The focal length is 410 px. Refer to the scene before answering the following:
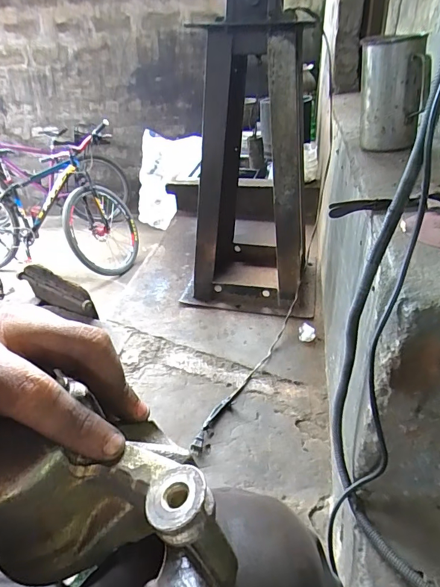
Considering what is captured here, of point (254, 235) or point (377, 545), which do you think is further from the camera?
point (254, 235)

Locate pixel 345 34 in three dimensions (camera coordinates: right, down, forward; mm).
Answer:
(456, -946, 1481)

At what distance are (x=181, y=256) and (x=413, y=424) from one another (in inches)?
49.56

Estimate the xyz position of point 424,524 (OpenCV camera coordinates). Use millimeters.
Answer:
(246, 278, 489)

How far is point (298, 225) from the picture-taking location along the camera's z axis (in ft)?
3.737

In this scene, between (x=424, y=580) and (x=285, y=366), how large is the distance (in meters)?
0.625

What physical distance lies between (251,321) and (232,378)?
25.9cm

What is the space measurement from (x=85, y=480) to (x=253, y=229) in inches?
67.69

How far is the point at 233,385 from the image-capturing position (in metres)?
0.999

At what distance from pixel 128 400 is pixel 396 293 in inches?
12.87

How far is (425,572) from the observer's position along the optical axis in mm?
448

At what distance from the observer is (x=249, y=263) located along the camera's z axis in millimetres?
1554

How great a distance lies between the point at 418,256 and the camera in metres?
0.459

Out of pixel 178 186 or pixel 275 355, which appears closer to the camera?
pixel 275 355

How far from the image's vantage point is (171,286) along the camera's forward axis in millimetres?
1422

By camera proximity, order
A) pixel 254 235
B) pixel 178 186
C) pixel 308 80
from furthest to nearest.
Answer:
1. pixel 308 80
2. pixel 178 186
3. pixel 254 235

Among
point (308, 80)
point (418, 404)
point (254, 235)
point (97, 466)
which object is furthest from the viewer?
point (308, 80)

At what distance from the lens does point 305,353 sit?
1102 millimetres

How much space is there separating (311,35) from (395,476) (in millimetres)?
2491

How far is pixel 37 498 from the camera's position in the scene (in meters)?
0.153

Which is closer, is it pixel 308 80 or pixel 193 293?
pixel 193 293

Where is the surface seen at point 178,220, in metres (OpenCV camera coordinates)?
(-0.196, -0.344, 1.926)

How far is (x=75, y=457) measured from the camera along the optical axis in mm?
161
